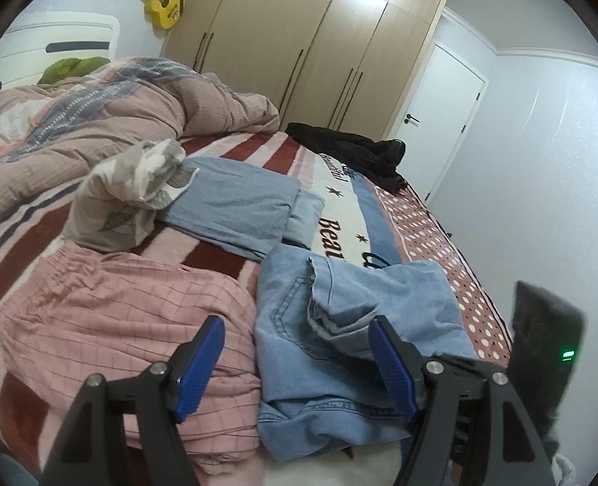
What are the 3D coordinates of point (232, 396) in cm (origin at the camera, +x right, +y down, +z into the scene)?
(-4.8, 11.0, 14.7)

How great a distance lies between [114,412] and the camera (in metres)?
0.051

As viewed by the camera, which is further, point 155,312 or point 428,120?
point 428,120

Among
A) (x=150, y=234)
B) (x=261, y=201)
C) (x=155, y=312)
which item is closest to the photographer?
(x=155, y=312)

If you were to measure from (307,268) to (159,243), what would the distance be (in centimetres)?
20.5

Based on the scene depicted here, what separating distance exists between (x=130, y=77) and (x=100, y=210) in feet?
2.077

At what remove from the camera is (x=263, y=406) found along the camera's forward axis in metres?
0.153

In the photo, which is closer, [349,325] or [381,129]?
[349,325]

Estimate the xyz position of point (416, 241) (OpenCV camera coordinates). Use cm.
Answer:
(30.6, -0.5, 59.2)

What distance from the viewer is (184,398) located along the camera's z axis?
0.061 metres

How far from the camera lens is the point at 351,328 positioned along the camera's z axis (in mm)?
179

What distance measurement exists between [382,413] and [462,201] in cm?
260.7

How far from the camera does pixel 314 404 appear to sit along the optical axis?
150 mm

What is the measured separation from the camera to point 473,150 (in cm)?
203.2

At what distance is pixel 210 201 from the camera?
373 mm

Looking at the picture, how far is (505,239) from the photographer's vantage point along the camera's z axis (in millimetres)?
1454

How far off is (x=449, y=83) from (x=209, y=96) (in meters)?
2.625
